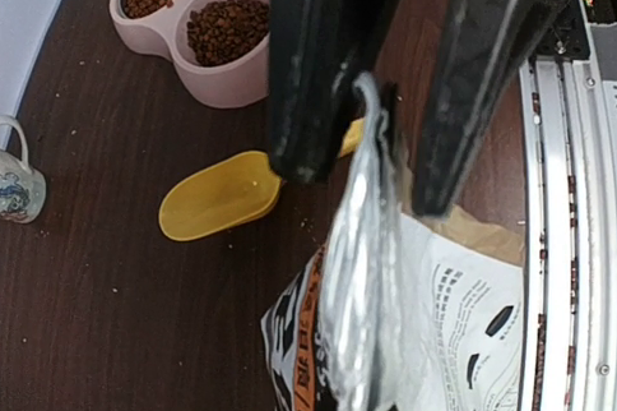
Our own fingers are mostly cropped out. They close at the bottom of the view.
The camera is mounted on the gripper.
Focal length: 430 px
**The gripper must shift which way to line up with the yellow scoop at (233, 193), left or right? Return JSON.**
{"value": "left"}

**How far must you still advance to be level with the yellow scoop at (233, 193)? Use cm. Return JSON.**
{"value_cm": 27.8}

